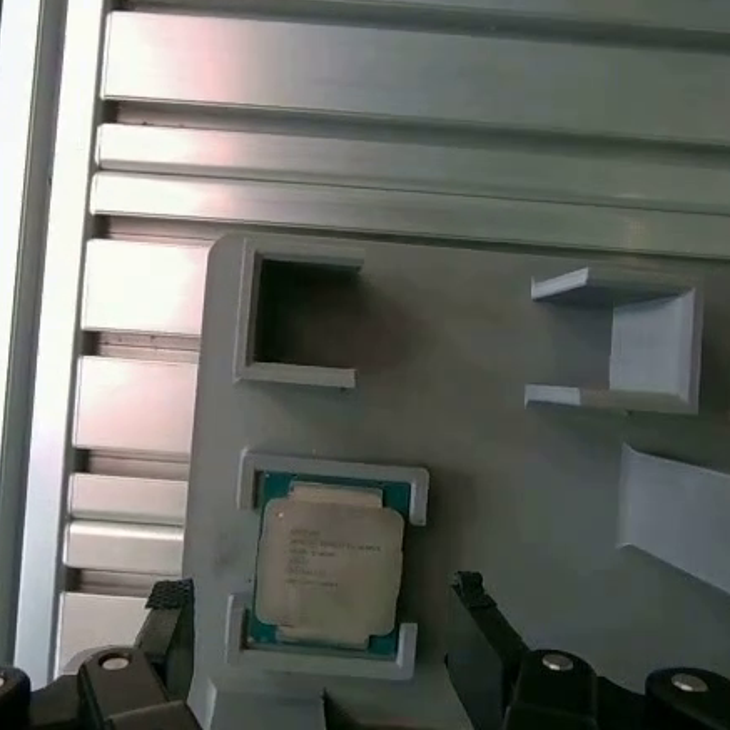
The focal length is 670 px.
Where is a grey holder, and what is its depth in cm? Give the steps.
Pixel: (657, 311)
Edge pixels: (610, 407), (619, 269)
Span in the image = √((619 - 610)² + (407 - 269)²) = 138 px
Physical span ≈ 3.8 cm
Depth = focal length · physical span / span in the image = 670 · 3.8 / 138 = 18.4 cm
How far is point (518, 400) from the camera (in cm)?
21.7
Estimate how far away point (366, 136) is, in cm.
22.9
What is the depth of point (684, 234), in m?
0.225
